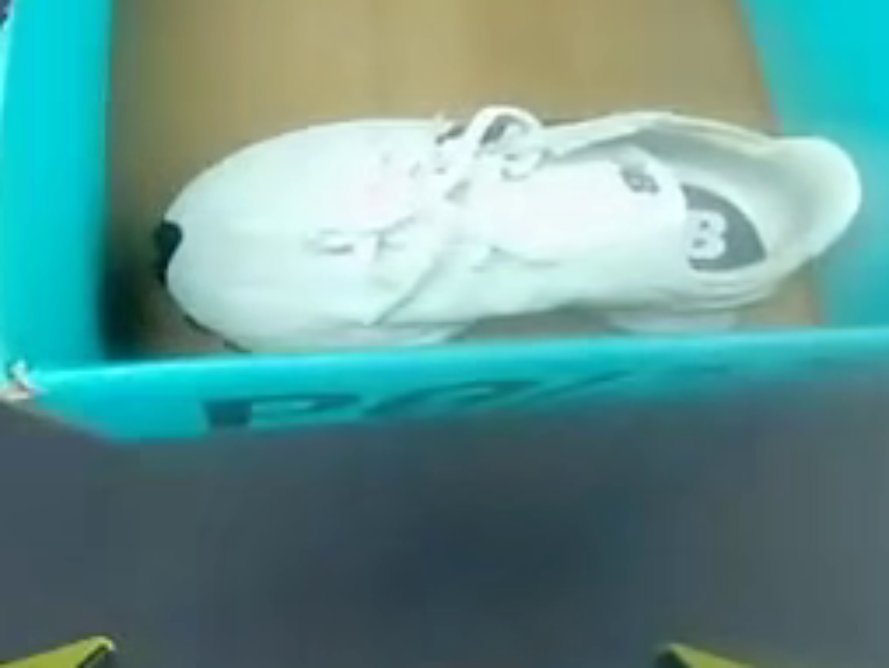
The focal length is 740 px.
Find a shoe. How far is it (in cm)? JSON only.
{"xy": [369, 232], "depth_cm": 25.2}
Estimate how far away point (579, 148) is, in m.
0.273
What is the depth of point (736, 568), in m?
0.367
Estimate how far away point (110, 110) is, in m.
0.319
